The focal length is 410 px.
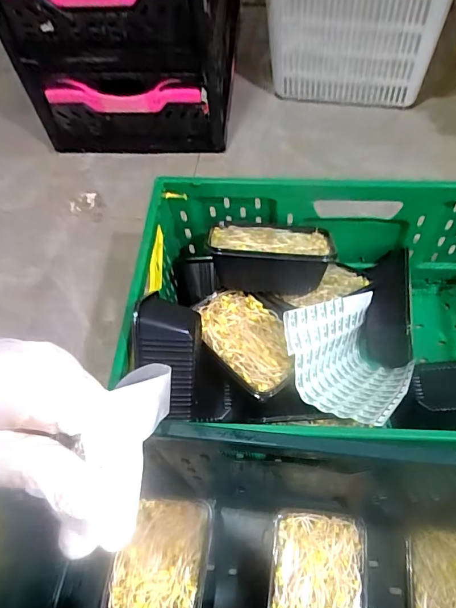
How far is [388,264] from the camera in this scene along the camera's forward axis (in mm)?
706

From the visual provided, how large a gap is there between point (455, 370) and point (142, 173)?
83.8cm

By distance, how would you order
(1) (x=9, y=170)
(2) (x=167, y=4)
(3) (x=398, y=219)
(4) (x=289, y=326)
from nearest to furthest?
(4) (x=289, y=326) → (3) (x=398, y=219) → (2) (x=167, y=4) → (1) (x=9, y=170)

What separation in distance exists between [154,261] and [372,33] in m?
0.717

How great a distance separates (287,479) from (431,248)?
500 millimetres

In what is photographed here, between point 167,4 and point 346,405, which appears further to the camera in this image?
point 167,4

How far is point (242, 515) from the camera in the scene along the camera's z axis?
546 millimetres

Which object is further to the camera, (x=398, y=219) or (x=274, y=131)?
(x=274, y=131)

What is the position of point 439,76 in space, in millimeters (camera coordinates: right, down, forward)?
(568, -551, 1226)

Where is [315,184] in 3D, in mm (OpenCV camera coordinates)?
(133, -154, 650)

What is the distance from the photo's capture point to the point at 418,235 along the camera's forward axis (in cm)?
68.6

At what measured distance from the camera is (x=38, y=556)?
1.589ft

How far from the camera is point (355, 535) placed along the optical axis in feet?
1.472

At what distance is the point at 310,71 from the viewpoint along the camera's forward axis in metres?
1.189

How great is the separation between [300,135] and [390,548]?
974 millimetres

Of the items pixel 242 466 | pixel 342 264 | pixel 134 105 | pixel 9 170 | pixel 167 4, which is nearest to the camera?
pixel 242 466

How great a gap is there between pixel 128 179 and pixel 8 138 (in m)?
0.373

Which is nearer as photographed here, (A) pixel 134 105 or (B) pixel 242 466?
(B) pixel 242 466

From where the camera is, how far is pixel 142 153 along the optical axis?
1.139 m

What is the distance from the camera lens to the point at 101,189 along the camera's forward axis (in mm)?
1089

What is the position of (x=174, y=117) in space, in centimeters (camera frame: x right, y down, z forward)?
(-10.2, -36.5, 105.2)

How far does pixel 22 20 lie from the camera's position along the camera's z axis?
3.255 feet

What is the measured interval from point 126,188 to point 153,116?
15.7 cm
